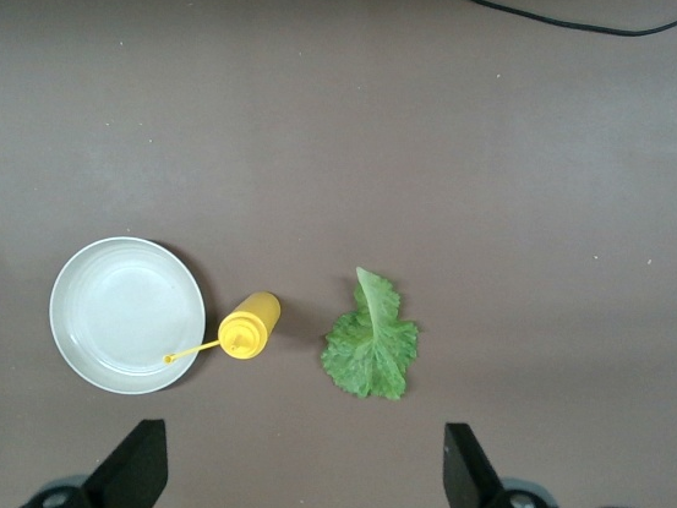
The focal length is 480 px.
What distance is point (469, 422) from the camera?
0.597 metres

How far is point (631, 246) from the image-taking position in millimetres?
569

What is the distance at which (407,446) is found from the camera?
60.4cm

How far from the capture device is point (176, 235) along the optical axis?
1.966 feet

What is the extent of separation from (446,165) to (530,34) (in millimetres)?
180

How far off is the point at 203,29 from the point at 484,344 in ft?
1.699

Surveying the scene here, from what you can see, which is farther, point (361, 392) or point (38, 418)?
point (38, 418)

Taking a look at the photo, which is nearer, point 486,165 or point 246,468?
point 486,165

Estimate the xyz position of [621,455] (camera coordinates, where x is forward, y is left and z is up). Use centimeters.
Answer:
(58.9, -35.9, -25.6)

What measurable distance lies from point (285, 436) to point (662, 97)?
621 millimetres

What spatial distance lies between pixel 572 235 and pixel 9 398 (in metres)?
0.760

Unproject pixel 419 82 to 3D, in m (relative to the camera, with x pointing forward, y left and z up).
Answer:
(0.568, -0.097, 0.205)

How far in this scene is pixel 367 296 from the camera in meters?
0.560

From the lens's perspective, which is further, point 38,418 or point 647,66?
point 38,418

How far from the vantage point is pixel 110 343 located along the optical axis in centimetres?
60.7

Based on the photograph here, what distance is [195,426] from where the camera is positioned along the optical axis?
2.025 feet

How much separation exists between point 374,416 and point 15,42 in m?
0.652

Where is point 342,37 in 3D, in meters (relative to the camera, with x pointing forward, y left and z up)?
(0.569, -0.004, 0.259)

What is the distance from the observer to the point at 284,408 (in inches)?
23.97

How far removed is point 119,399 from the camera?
0.620 meters

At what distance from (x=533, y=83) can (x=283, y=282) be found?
1.262 ft
